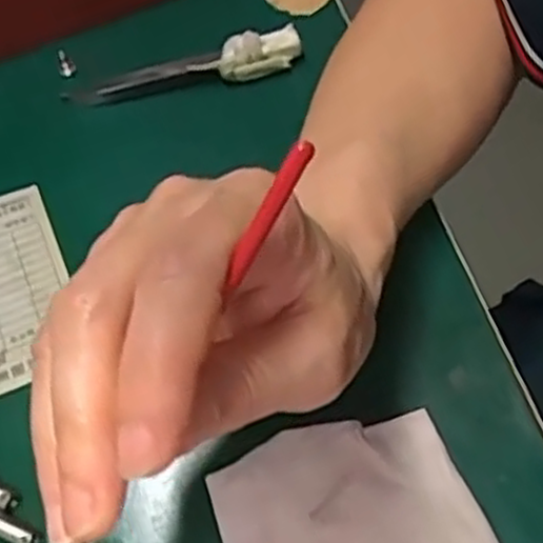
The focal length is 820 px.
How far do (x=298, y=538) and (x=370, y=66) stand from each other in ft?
0.56

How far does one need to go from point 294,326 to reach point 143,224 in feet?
0.14

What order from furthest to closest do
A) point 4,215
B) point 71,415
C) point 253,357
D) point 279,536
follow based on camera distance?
point 4,215 > point 279,536 > point 253,357 > point 71,415

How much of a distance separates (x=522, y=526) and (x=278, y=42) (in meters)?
0.23

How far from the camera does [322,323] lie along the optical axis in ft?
0.65

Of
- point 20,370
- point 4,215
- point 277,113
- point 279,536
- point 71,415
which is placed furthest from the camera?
point 277,113

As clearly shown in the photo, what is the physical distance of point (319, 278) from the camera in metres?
0.20

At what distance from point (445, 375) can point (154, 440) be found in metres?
0.16

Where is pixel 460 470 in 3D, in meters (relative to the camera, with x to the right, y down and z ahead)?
(0.063, 0.066, 0.269)

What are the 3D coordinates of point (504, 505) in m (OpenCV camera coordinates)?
(0.077, 0.077, 0.265)

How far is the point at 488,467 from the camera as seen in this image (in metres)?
0.27

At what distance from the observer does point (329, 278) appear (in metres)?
0.20

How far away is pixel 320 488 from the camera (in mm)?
268

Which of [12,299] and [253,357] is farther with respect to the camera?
[12,299]

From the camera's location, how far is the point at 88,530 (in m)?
0.16

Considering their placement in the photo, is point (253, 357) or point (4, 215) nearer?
point (253, 357)

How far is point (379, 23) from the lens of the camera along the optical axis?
1.082 feet

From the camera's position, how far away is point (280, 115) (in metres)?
0.39

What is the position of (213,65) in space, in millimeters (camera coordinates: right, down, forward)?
(-26, -91, 365)

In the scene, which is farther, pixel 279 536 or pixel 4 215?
pixel 4 215

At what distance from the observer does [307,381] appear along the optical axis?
7.40 inches

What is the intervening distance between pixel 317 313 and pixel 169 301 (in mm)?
54

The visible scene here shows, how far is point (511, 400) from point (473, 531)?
0.05 m
